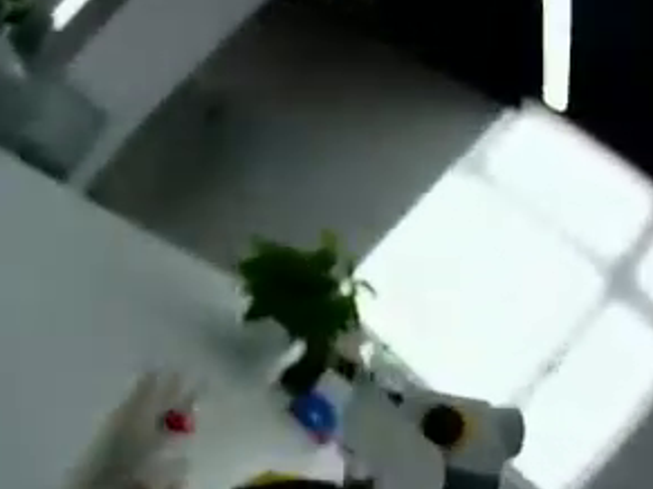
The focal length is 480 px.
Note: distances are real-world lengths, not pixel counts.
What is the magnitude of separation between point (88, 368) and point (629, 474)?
2.39 meters

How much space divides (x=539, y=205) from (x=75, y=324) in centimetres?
241.3

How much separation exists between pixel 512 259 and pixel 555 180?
54.7 centimetres

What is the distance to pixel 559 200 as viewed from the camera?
95.79 inches

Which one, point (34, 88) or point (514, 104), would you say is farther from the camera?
point (514, 104)

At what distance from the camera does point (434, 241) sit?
2583 millimetres

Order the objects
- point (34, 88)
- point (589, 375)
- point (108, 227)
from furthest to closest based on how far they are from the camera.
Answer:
point (589, 375) > point (34, 88) > point (108, 227)

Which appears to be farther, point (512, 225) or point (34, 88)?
point (512, 225)

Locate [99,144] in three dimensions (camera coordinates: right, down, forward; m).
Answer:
(-1.429, -0.670, 2.744)

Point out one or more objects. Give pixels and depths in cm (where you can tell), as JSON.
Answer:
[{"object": "red cap", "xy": [180, 422], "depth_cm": 41.1}, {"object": "sachet", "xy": [389, 476]}, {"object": "potted green plant", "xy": [308, 301], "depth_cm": 112.8}]

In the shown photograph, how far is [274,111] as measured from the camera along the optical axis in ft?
10.52

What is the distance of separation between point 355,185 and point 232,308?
1536mm

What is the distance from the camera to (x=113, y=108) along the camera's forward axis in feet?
8.69

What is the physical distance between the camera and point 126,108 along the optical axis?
271.4 centimetres

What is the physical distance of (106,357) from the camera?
0.65 meters

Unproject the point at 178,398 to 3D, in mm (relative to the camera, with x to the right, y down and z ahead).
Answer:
(-138, 137, 407)

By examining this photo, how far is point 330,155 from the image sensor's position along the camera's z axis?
2957 mm

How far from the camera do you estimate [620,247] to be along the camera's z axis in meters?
2.23
